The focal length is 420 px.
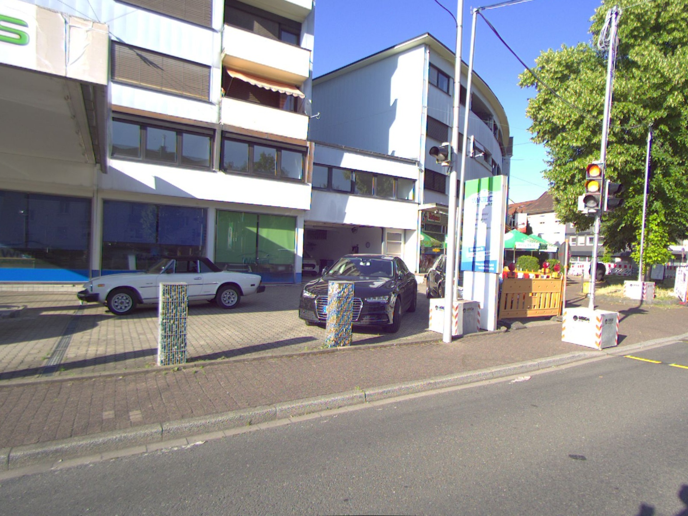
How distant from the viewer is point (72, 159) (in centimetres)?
1400

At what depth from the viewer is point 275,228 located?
18.0 metres

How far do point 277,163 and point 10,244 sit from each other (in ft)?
29.6

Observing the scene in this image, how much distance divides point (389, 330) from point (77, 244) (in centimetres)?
1208

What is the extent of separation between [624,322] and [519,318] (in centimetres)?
263

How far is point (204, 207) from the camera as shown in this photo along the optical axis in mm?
16475

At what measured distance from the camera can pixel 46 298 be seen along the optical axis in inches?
459

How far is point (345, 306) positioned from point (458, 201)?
3312mm

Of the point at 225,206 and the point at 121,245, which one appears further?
the point at 225,206

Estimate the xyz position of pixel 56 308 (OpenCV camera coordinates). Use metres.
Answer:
(-6.40, 1.08, 9.91)

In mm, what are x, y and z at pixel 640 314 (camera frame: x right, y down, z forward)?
(8218, 1512, 11201)

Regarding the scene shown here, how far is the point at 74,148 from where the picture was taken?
40.6 ft

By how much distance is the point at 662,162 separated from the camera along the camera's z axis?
602 inches

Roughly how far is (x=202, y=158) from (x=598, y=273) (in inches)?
1179

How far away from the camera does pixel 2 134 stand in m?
11.1

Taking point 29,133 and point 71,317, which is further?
point 29,133

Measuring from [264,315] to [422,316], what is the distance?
11.7 ft

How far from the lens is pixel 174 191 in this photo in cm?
1547

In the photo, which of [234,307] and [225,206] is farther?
[225,206]

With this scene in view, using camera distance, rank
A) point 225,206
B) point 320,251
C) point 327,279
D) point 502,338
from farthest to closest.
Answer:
point 320,251, point 225,206, point 502,338, point 327,279

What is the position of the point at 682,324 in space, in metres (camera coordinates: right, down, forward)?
(8.39, 1.58, 9.95)

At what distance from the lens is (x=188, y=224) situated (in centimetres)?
1639

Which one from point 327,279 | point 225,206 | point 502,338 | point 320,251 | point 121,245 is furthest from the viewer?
point 320,251
